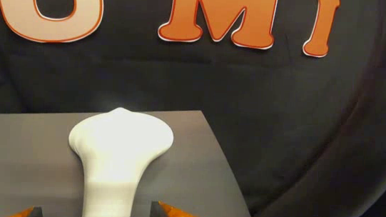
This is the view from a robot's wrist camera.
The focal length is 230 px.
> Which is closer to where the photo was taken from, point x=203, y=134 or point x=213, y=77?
Point x=203, y=134
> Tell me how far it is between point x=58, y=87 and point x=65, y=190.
0.572 m
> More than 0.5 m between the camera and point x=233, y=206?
No
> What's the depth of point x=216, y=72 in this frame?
0.721 m
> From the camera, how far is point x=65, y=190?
0.180 m
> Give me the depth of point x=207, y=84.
0.742 m
